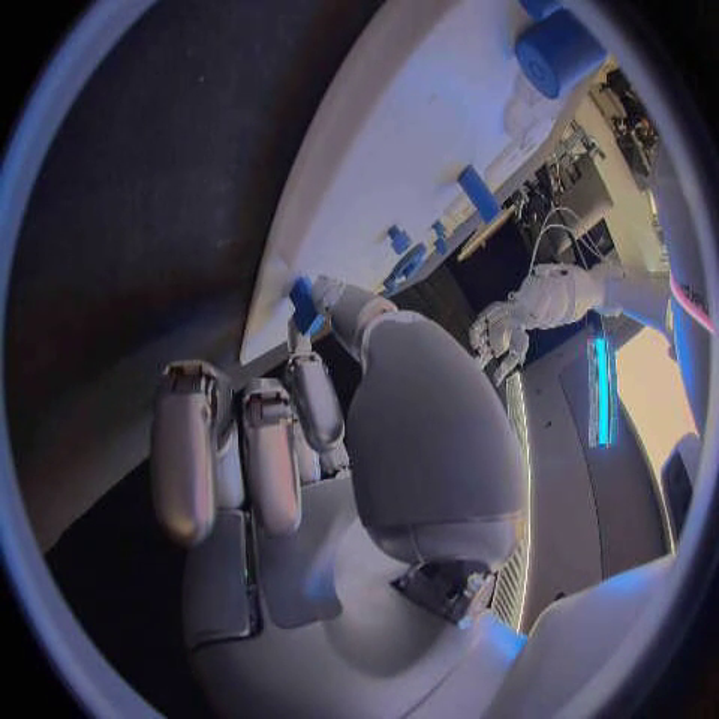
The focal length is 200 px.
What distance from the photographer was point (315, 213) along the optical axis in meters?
0.07

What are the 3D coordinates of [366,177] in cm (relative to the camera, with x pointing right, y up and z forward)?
(0.5, 5.9, 6.9)

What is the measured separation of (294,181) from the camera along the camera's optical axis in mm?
63

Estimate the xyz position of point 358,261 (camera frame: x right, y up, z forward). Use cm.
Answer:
(0.4, 6.2, 15.5)

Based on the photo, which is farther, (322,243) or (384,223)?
(384,223)

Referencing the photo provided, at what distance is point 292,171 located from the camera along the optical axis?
6.1cm

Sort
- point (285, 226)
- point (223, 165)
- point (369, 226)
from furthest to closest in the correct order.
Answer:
point (369, 226)
point (285, 226)
point (223, 165)

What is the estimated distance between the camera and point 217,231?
0.06 meters

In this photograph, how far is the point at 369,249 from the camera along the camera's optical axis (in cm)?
14.7

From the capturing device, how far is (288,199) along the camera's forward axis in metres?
0.07

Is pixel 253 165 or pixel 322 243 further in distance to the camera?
pixel 322 243

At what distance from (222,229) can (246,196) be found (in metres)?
0.01

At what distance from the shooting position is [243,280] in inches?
3.73

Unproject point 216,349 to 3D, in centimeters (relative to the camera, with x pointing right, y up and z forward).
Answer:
(-10.0, 0.5, 12.6)

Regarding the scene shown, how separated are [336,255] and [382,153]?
62 millimetres

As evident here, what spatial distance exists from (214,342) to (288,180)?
0.10 meters

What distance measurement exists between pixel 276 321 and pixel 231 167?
116mm

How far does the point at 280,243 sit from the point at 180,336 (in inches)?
2.73

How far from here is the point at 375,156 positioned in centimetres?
6.1

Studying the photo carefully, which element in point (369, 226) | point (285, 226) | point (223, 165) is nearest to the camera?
point (223, 165)

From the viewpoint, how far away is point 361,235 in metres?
0.12

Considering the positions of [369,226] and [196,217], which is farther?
[369,226]
